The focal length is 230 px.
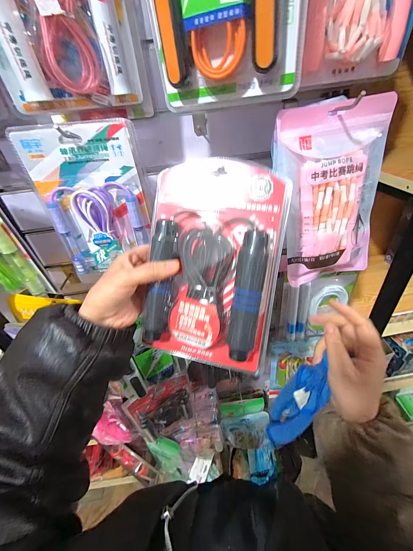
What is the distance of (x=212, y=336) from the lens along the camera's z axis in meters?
0.262

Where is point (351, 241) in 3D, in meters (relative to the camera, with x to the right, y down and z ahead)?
(0.232, -0.055, 0.354)

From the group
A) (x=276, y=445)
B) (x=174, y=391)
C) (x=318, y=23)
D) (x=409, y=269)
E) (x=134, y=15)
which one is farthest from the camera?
(x=276, y=445)

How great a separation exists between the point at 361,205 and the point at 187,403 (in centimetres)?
62.2

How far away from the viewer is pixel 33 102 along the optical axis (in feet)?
0.909

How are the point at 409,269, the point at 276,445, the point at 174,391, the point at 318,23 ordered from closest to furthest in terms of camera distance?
the point at 318,23, the point at 409,269, the point at 174,391, the point at 276,445

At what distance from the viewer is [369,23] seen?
0.257m

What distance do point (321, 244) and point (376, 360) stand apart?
17.1 centimetres

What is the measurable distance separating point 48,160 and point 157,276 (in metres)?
0.226

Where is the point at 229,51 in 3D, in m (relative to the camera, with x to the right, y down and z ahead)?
(0.025, -0.237, 0.226)

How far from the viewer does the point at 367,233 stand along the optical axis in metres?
0.359

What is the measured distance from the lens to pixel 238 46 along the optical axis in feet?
0.730

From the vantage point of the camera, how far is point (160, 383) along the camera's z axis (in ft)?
1.919

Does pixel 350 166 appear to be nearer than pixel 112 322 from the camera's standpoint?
No

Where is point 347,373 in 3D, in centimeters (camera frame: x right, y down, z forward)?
(16.0, 11.0, 25.9)

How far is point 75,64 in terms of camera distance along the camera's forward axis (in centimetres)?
27.6

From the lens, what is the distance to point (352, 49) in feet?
0.892

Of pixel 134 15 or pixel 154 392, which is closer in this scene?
pixel 134 15

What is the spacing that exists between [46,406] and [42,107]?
35.1 centimetres

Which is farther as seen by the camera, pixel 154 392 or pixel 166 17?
pixel 154 392

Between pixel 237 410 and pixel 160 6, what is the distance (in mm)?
903

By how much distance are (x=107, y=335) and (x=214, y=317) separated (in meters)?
0.118

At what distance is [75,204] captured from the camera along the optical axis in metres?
0.326
